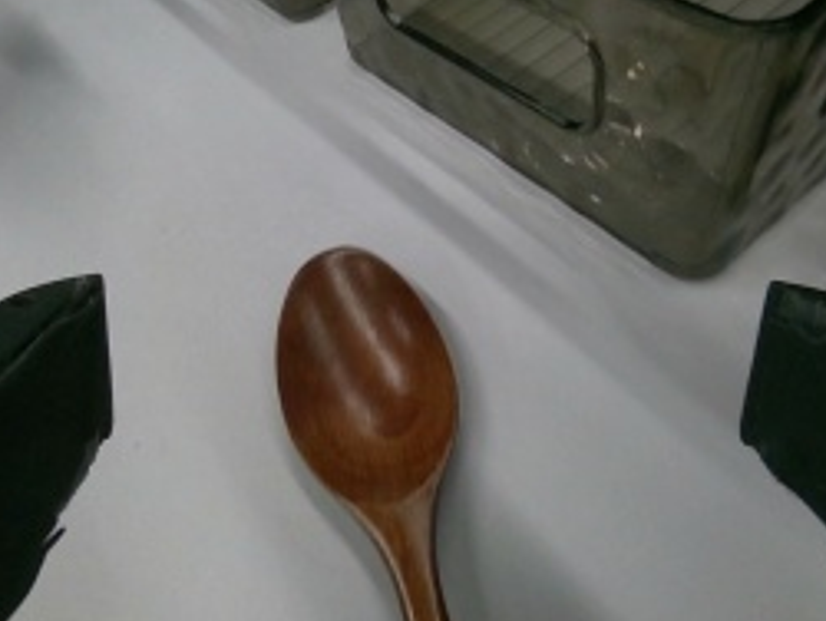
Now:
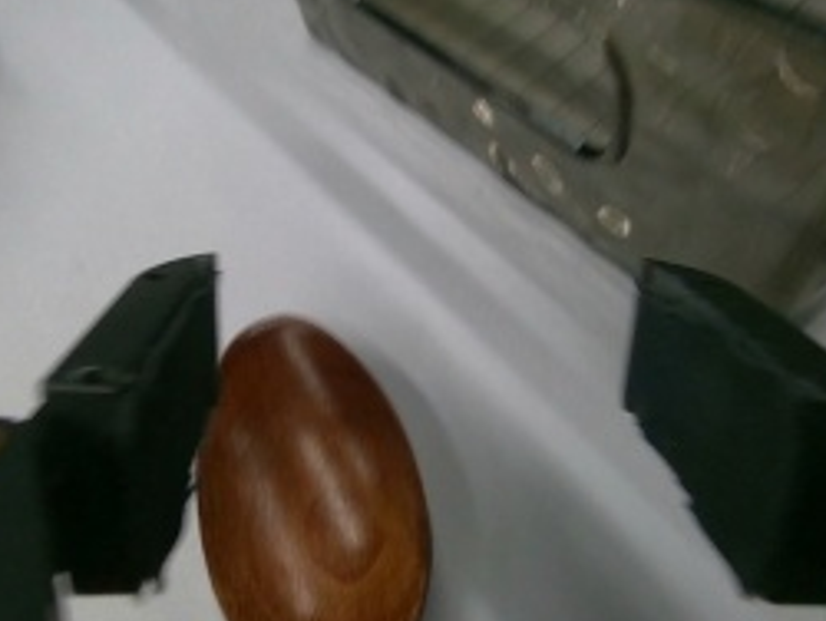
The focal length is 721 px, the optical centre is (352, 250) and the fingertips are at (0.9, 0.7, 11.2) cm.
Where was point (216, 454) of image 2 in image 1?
[290, 345]
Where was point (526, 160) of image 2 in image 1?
[526, 142]
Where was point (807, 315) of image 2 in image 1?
[729, 252]
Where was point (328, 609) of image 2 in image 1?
[380, 453]
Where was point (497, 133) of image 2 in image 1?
[503, 123]
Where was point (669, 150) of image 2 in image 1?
[628, 121]
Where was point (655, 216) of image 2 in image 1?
[621, 178]
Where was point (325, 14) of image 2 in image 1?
[368, 39]
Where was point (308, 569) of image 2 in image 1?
[365, 423]
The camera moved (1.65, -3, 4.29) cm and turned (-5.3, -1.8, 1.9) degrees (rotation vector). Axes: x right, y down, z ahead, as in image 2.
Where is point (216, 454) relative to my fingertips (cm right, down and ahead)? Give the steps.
Match in image 1: (290, 345)
Lens distortion: small
With the camera's turn undone = (290, 345) rotated by (5.3, 1.8, -1.9) degrees = (315, 279)
Parallax in y = 279 − 454 = -175 px
Pixels from centre = 279 − 250 = 29 px
Depth = (focal length × move down − pixels from centre × move ahead) / parallax = (721 × (-3) − 29 × 4.29) / (-175) = (-2163 − 124.41) / (-175) = -2287.41 / (-175) = 13.1 cm
Right of the camera = (x − centre x) × depth / focal length = (216 − 352) × 13.1 / 721 = -2.5 cm
Down from the camera = (y − centre y) × depth / focal length = (454 − 250) × 13.1 / 721 = 3.7 cm
Offset = (right, down, depth) − fingertips = (-2.5, 3.7, 13.1) − (0.9, 0.7, 11.2) = (-3.4, 3.0, 1.9) cm
Between the fingers? no
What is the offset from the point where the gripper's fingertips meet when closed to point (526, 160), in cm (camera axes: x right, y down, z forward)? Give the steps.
Match in image 1: (526, 142)
Lens distortion: small
With the camera's turn undone = (526, 142) rotated by (5.3, 1.8, -1.9) degrees = (549, 65)
Parallax in y = 65 − 160 = -95 px
Pixels from centre = 65 − 250 = -185 px
Depth = (focal length × move down − pixels from centre × move ahead) / parallax = (721 × (-3) − (-185) × 4.29) / (-95) = (-2163 − (-793.65)) / (-95) = -1369.35 / (-95) = 14.4 cm
Right of the camera = (x − centre x) × depth / focal length = (526 − 352) × 14.4 / 721 = 3.5 cm
Down from the camera = (y − centre y) × depth / focal length = (160 − 250) × 14.4 / 721 = -1.8 cm
Offset = (right, down, depth) − fingertips = (3.5, -1.8, 14.4) − (0.9, 0.7, 11.2) = (2.6, -2.5, 3.2) cm
Between the fingers? no
